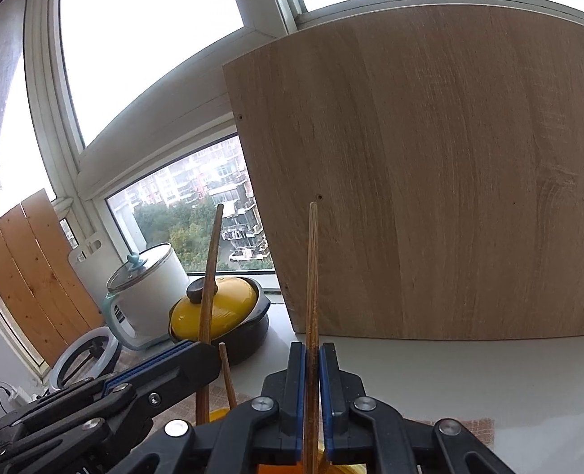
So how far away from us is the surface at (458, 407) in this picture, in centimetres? 21.9
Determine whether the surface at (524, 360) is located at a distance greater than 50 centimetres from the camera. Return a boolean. false
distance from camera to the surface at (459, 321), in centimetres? 29.3
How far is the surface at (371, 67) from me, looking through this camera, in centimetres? 24.1
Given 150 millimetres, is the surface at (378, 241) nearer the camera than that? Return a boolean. false
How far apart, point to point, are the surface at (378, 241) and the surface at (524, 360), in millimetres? 252
